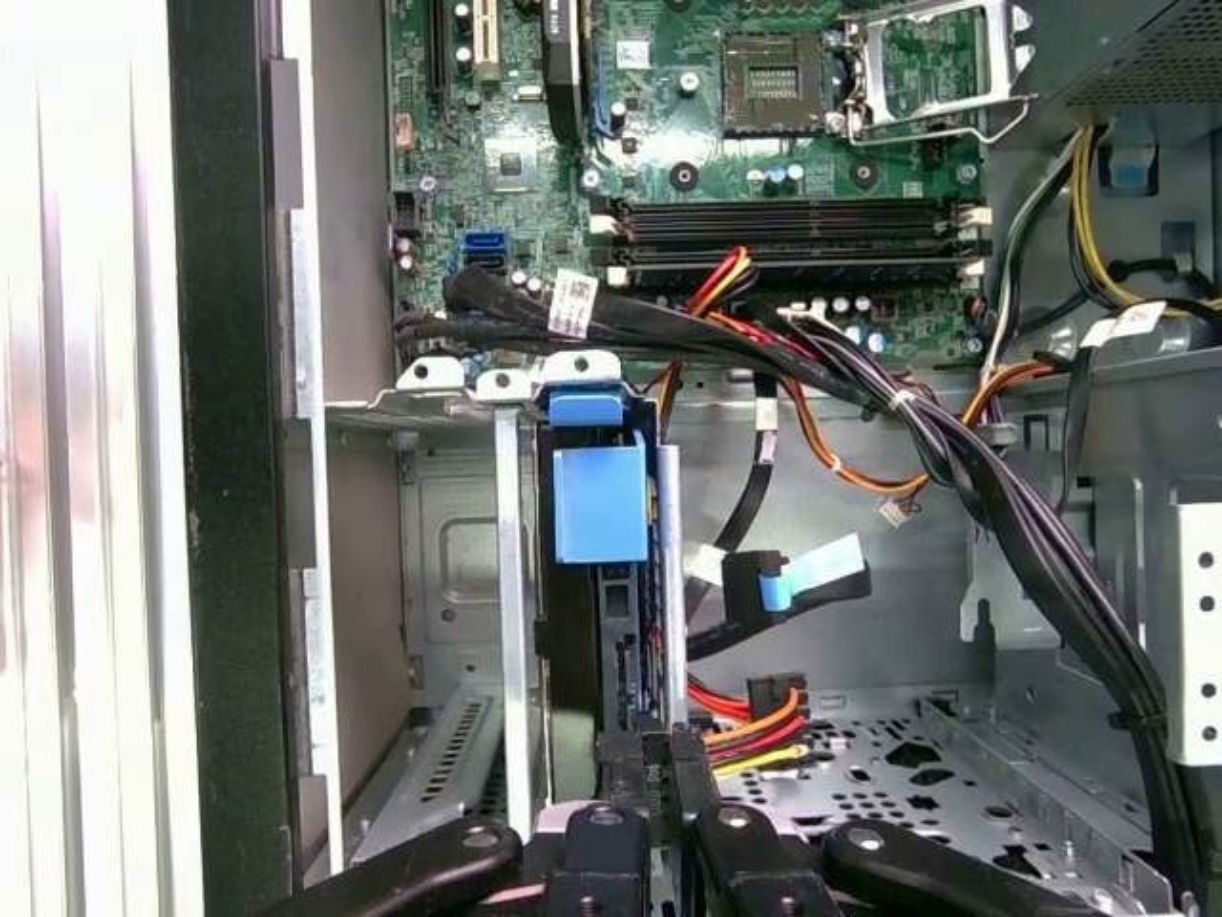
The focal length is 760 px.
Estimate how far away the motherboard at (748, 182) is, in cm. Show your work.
Physical span ≈ 24.3 cm
Opposite edges: (392, 182), (980, 182)
Span in the image = 980 − 392 = 588 px
Distance = focal length × physical span ÷ span in the image = 760 × 24.3 ÷ 588 = 31.4 cm
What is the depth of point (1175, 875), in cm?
18.9
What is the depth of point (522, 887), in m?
0.10
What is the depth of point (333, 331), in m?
0.24
